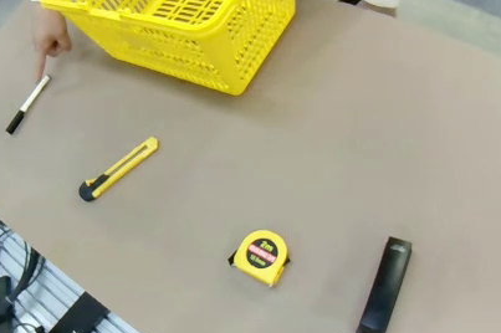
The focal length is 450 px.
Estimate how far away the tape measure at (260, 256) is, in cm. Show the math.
True size ≈ 5.8 cm
Endpoints: (250, 275), (274, 233)
Size in the image = sqrt((274 - 250)^2 + (275 - 233)^2) = 48 px
Distance from the camera = focal length * true size / size in the image = 450 * 5.8 / 48 = 54.4 cm
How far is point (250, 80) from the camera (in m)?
0.643
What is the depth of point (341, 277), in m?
0.517
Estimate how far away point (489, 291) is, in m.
0.449
